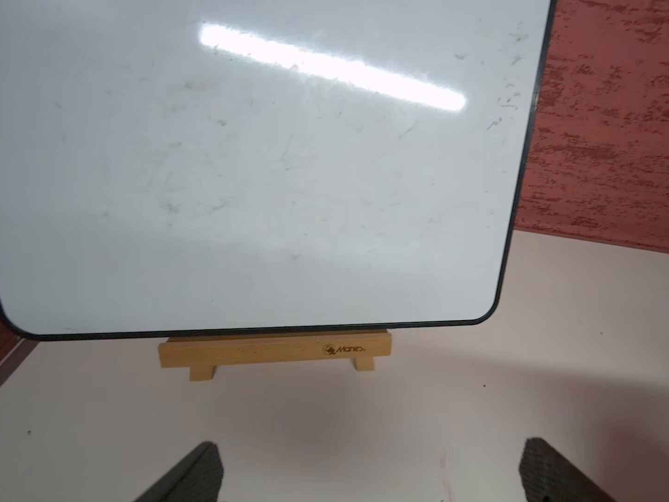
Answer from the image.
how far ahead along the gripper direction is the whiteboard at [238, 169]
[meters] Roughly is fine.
0.18
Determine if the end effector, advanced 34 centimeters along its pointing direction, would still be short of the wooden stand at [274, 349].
No
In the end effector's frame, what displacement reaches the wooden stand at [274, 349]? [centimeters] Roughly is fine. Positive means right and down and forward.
-8, 8, 15
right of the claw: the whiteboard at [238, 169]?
No
